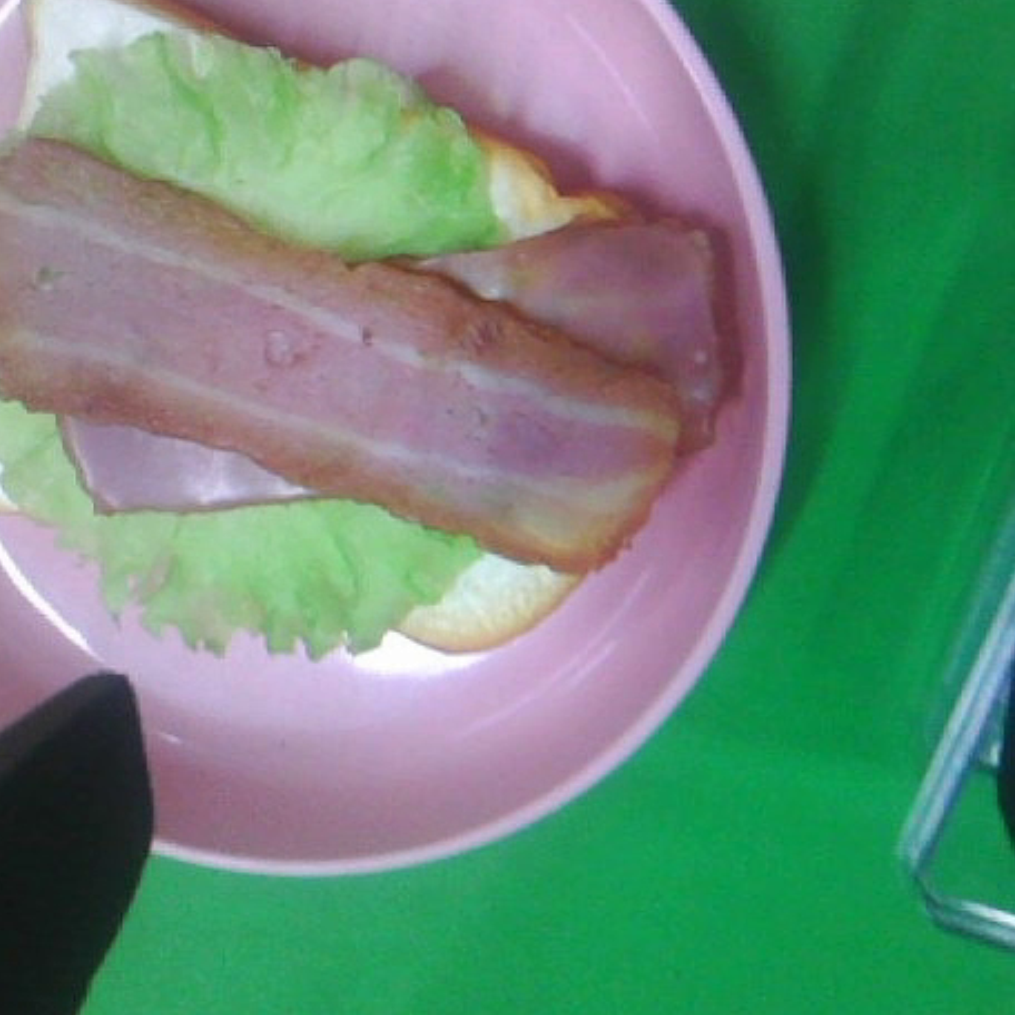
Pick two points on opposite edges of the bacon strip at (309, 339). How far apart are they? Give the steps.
Real span: about 4.1 cm
Edges: (264, 466), (337, 261)
Apparent span = sqrt((337 - 264)^2 + (466 - 261)^2) = 218 px
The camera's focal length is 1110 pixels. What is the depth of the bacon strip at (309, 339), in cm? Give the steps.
Distance = focal length * real span / apparent span = 1110 * 4.1 / 218 = 20.9 cm
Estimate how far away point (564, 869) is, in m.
0.251
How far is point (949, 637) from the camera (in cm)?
21.9
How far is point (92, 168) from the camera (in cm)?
19.3
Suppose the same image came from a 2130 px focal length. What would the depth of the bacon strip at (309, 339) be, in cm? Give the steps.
Distance = focal length * real span / apparent span = 2130 * 4.1 / 218 = 40.1 cm
